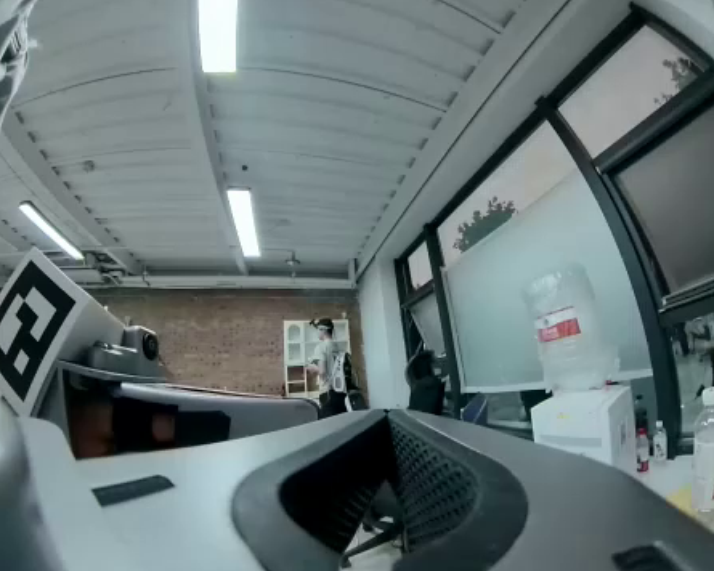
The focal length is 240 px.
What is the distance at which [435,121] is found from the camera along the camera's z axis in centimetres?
174.8

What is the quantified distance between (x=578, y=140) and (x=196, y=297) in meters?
4.752

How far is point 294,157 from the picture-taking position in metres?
2.058

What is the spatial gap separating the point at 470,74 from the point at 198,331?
14.536ft

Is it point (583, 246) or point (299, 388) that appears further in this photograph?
point (299, 388)

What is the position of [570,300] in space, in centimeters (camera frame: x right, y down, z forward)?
(72.1, 4.7, 63.7)

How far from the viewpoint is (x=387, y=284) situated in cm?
339.6

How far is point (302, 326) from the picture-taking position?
3.635m

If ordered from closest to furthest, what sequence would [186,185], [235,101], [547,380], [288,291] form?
[547,380]
[235,101]
[186,185]
[288,291]

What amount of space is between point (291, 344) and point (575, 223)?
3.536 meters

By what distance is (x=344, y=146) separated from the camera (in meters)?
1.992

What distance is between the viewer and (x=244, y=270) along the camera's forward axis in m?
3.667

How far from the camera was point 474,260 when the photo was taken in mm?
2028

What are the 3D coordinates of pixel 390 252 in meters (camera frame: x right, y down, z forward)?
(0.469, -0.469, 3.388)

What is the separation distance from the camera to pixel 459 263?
223.8 centimetres

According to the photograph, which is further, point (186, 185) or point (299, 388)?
point (299, 388)

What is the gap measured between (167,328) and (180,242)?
1366 millimetres

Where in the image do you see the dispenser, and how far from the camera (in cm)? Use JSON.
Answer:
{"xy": [584, 414], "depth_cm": 49.0}
